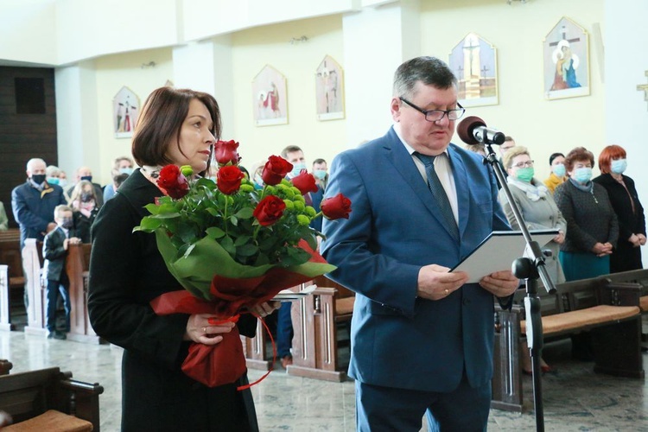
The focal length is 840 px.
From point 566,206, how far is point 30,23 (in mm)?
11097

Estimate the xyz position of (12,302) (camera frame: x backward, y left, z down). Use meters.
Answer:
(-10.64, 3.97, 1.11)

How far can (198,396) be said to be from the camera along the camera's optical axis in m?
2.07

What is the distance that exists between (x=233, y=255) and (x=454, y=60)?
30.1ft

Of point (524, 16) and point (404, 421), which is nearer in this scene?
point (404, 421)

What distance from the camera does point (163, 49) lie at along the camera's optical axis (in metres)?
14.2

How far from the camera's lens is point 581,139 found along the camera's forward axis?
31.7ft

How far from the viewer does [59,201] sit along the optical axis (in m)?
10.4

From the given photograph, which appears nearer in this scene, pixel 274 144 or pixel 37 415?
pixel 37 415

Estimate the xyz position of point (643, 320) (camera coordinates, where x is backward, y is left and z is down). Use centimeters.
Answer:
(-796, -304, 99)

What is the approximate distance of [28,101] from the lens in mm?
15047

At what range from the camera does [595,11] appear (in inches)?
371

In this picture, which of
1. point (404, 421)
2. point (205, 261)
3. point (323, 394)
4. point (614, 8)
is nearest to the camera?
point (205, 261)

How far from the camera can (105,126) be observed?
1518 cm

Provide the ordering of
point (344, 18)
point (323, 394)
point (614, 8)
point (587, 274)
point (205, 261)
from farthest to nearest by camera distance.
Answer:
1. point (344, 18)
2. point (614, 8)
3. point (587, 274)
4. point (323, 394)
5. point (205, 261)

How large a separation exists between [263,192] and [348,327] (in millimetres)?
4767

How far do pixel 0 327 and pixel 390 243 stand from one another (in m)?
7.68

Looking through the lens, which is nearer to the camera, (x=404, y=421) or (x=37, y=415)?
(x=404, y=421)

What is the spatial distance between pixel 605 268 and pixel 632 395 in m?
1.66

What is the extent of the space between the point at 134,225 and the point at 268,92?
36.1ft

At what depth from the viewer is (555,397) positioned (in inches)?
211

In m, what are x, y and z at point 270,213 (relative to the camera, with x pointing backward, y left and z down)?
(-1.78, 0.11, 0.00)

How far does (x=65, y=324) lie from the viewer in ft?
29.3
